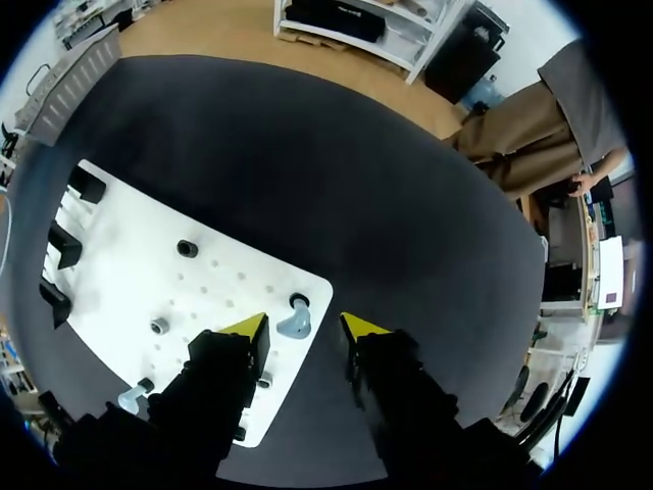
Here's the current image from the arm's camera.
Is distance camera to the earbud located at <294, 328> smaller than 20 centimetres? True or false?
true

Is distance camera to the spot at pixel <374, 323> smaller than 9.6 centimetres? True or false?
false

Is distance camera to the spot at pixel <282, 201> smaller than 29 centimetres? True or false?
true

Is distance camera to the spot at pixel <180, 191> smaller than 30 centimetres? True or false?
true

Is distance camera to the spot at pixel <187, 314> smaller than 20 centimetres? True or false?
true

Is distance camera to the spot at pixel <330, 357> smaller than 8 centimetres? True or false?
false

